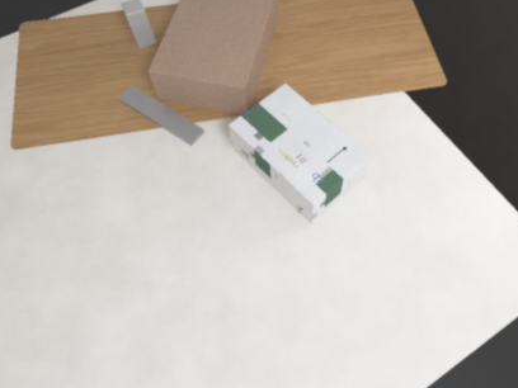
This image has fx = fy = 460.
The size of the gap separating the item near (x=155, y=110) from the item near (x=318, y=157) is 2.1 inches.
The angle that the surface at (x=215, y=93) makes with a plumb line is 0°.
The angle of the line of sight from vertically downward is 27°.
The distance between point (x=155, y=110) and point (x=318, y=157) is 10.8 inches.
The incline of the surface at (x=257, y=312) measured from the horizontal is 0°.
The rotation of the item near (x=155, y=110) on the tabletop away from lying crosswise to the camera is 37°.
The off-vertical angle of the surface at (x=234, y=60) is 90°.
